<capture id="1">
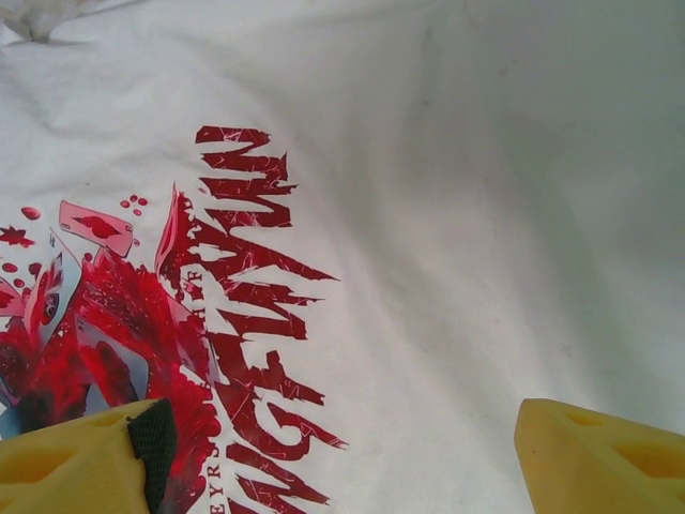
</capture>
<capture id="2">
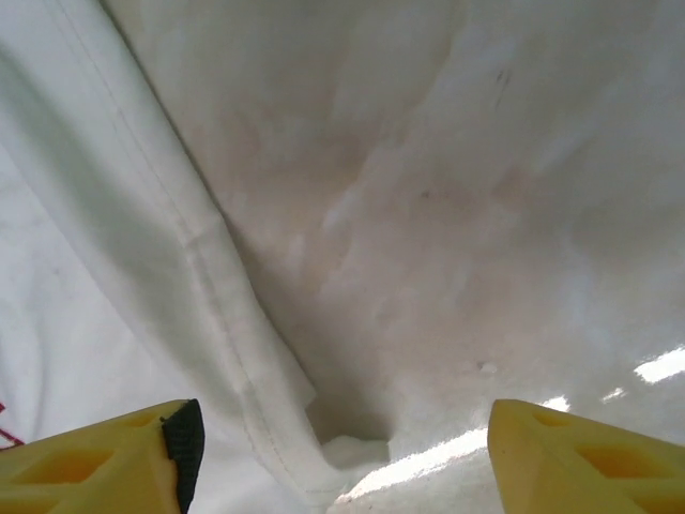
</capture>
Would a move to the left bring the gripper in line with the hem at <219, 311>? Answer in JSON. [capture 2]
{"value": true}
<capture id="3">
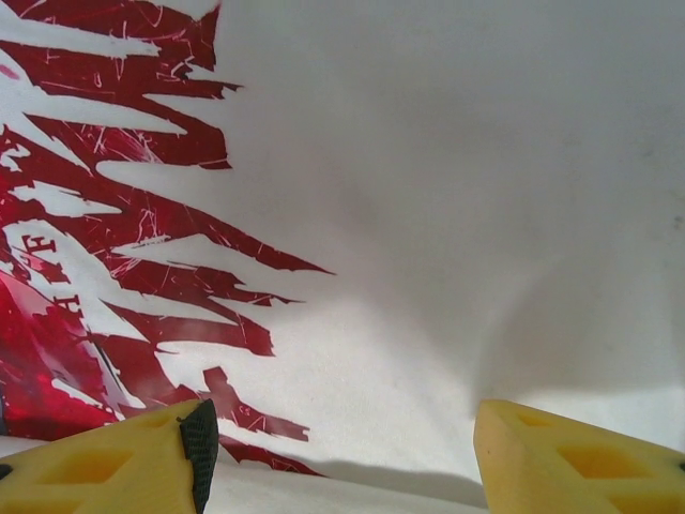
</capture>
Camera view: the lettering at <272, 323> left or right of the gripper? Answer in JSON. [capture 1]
{"value": "left"}
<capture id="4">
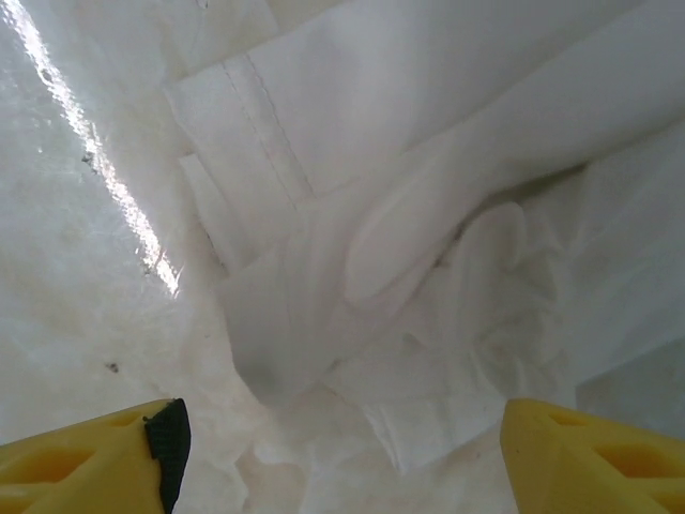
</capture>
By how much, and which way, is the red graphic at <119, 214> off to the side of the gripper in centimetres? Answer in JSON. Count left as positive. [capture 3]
{"left_cm": 6.0}
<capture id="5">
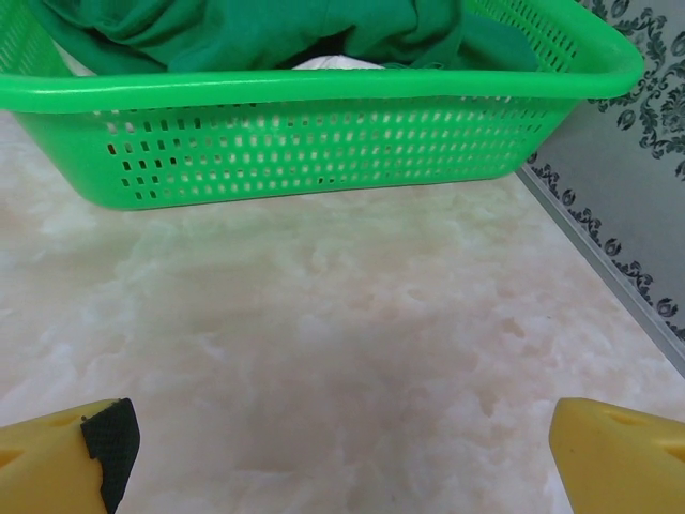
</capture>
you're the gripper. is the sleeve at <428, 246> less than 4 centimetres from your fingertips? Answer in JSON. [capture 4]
{"value": false}
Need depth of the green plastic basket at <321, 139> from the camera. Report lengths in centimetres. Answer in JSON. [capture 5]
{"value_cm": 22.2}
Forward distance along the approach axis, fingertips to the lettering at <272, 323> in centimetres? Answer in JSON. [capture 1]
{"value_cm": 9.4}
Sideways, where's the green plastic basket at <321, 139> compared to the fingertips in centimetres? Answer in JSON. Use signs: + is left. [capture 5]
{"left_cm": 1.1}
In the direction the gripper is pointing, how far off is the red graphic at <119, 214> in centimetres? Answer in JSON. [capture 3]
{"value_cm": 3.7}
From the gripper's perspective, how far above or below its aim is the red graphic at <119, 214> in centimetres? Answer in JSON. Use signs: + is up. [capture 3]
{"up_cm": 3.5}
